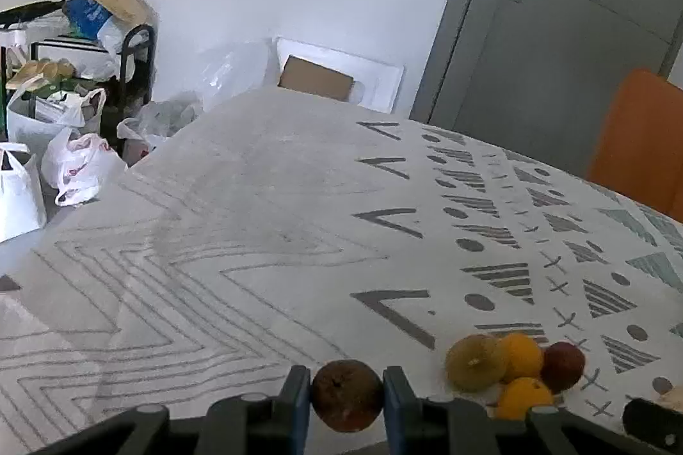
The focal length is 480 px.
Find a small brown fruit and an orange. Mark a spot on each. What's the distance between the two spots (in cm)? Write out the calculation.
Small brown fruit: at (476, 361), depth ~ 19.8 cm
Orange: at (522, 350), depth ~ 21.2 cm
Difference in the image plane ~ 2.7 cm
Depth difference = 21.2 - 19.8 = 1.4 cm
Straight-line distance = sqrt(difference in the image plane**2 + depth difference**2) = sqrt(2.7**2 + 1.4**2) = 3.0 cm
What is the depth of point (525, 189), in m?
0.41
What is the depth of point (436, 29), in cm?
146.6
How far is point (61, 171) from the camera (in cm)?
124.1
